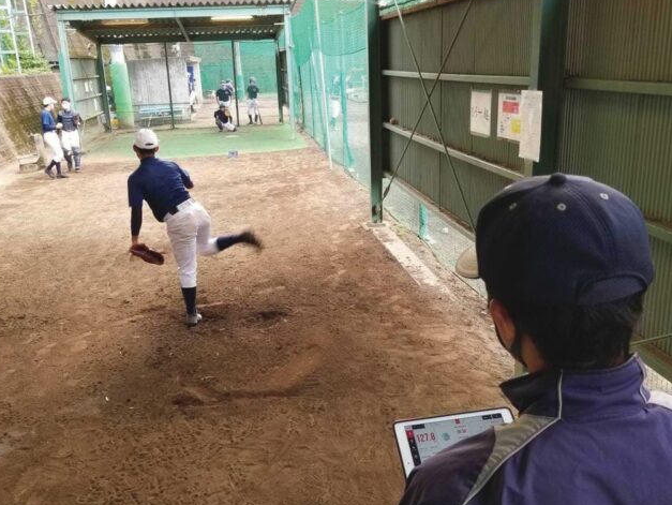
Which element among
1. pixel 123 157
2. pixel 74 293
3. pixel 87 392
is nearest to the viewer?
pixel 87 392

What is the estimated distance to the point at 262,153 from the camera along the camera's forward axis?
16.6 metres

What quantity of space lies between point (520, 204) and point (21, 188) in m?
13.9

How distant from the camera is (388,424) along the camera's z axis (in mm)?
4179

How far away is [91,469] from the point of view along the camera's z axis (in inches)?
152

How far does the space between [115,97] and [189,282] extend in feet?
67.9

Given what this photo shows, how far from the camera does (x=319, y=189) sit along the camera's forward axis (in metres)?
11.8

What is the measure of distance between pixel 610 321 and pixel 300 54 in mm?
18771

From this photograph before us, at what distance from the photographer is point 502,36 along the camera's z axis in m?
4.91

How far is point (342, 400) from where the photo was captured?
4.50 metres

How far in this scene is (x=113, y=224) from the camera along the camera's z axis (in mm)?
10023

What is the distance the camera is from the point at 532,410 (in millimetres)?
1092

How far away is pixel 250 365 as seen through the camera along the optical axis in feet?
16.8

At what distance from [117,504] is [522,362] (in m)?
3.04

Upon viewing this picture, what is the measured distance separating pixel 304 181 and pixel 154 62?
1509 cm

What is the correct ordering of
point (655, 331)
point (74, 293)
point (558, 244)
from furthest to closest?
point (74, 293) → point (655, 331) → point (558, 244)

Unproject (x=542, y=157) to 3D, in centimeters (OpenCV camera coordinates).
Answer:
(136, -63, 426)

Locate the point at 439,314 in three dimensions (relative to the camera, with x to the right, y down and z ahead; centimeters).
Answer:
(96, 57, 591)

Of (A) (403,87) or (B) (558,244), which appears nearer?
(B) (558,244)

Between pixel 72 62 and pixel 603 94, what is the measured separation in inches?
762

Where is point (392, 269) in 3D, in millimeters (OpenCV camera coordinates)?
(640, 194, 7237)

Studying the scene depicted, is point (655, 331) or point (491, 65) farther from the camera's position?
point (491, 65)

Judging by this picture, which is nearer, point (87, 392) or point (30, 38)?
point (87, 392)
